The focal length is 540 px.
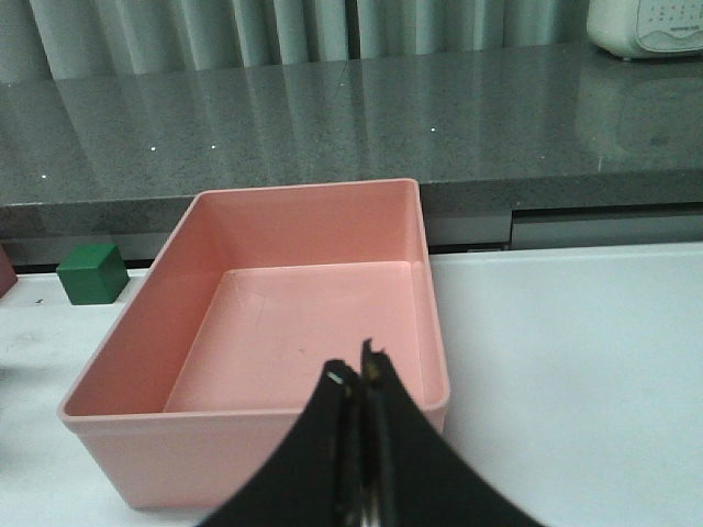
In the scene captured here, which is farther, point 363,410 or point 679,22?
point 679,22

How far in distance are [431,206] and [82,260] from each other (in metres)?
0.385

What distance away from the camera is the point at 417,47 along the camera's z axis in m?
1.102

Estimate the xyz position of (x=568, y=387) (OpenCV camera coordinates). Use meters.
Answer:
(0.180, 0.111, 0.445)

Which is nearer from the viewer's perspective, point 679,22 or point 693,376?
point 693,376

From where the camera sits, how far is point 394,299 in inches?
22.00

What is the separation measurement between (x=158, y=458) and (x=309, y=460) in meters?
0.308

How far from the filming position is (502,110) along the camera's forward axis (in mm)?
769

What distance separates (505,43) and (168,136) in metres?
0.721

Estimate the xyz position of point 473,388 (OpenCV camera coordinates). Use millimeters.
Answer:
(105, 114, 451)

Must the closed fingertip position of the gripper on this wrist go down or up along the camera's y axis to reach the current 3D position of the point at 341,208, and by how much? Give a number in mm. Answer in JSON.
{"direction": "up", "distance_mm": 78}

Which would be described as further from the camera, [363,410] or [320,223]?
[320,223]

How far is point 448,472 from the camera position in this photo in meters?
0.072

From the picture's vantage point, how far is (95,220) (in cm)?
62.3

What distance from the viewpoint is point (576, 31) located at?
1.083 m

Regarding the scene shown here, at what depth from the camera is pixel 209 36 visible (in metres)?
1.129

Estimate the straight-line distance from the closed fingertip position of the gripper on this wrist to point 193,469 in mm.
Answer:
276

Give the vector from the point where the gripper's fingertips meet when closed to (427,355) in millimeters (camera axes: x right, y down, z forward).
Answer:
(57, 47, 291)

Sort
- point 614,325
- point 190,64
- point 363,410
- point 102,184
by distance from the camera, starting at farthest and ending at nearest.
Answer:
point 190,64, point 102,184, point 614,325, point 363,410

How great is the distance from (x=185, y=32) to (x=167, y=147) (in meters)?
0.509

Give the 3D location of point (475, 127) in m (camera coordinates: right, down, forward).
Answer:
(0.168, -0.163, 0.718)

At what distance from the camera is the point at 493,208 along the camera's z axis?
59.7 centimetres

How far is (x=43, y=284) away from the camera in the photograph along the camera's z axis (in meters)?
0.647

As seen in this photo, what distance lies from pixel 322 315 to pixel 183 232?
0.158 m

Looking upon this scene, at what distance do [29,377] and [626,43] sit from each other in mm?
947

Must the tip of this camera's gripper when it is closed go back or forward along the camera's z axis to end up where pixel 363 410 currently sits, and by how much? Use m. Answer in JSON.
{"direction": "back", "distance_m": 0.023}

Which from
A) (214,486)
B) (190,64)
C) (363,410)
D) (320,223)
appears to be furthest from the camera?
(190,64)
